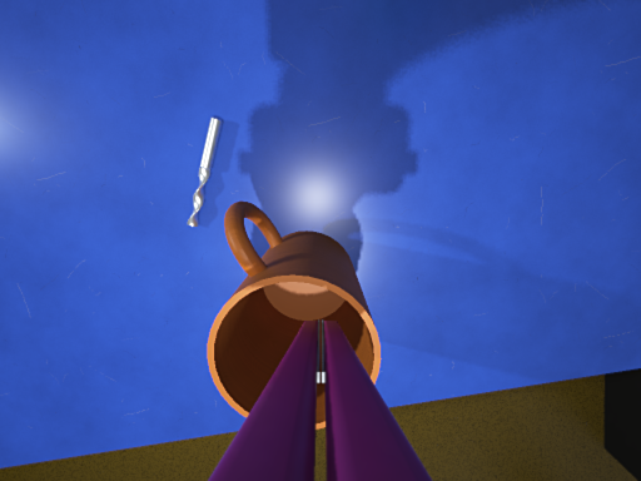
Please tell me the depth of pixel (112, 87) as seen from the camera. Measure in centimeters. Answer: 21.4
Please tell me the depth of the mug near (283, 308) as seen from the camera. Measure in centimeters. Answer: 24.3
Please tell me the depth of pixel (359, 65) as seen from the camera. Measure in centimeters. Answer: 21.0
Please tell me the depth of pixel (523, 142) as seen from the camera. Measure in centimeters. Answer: 22.0
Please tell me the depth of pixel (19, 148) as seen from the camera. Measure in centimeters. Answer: 22.3
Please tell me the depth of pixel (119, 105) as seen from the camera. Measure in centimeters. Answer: 21.6
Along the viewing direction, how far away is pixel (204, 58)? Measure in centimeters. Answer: 20.9
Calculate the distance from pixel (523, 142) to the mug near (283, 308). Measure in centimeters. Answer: 22.6
